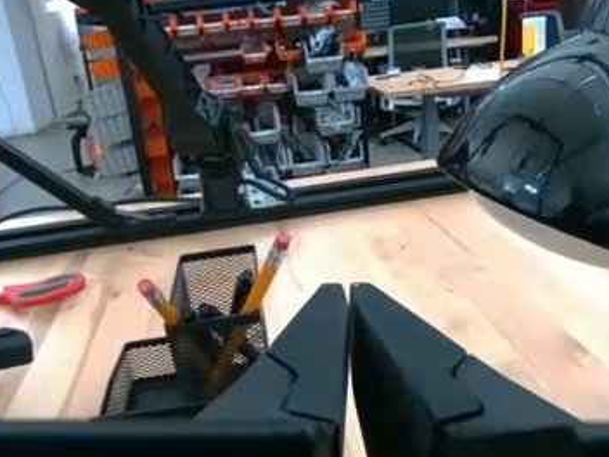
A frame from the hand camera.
What's the range from the camera to point (365,161)?
(1) 13.3 feet (2) 39.6 feet (3) 22.9 feet (4) 7.7 feet
4
depth of point (566,371)
(1) 2.8 feet (2) 0.8 feet (3) 1.2 feet (4) 1.9 feet
3
Compute the depth of point (298,14) in camera coordinates.
(1) 13.1 feet (2) 6.9 feet
2
